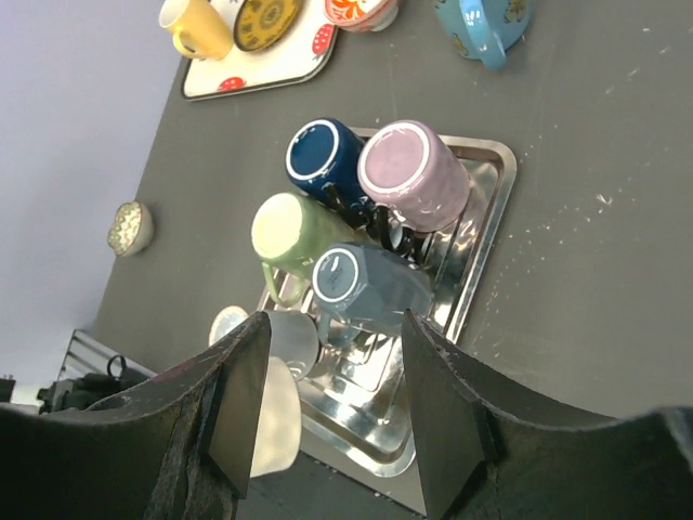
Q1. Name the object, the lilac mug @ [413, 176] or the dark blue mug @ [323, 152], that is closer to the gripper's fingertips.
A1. lilac mug

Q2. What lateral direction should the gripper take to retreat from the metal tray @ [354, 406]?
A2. left

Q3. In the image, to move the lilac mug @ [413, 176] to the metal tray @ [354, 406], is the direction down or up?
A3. down

